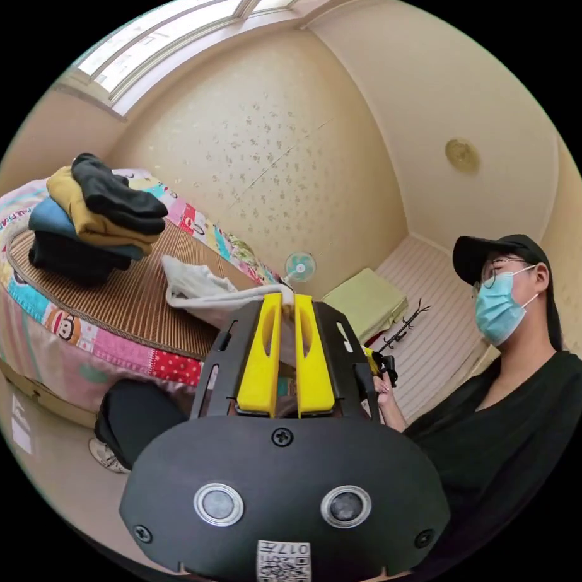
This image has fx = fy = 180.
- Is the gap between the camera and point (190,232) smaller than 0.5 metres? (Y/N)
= N
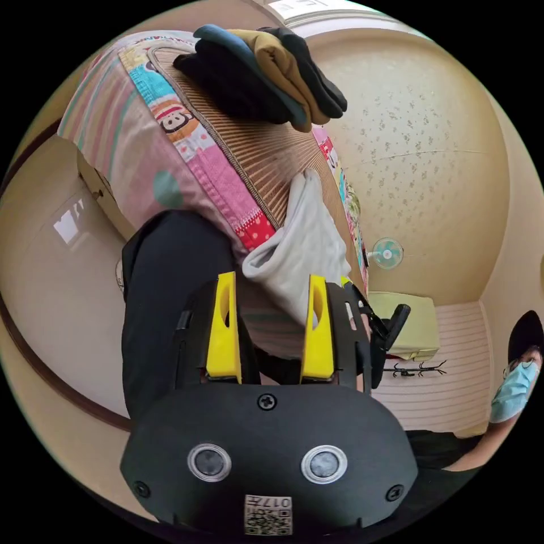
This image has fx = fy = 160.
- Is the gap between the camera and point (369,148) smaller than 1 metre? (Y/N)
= N
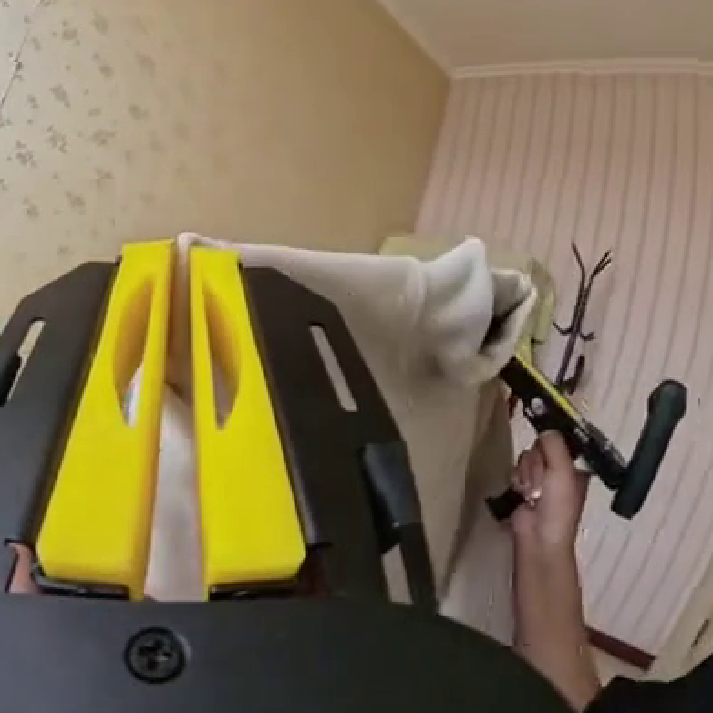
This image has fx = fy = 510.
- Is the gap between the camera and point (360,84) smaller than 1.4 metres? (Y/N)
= N
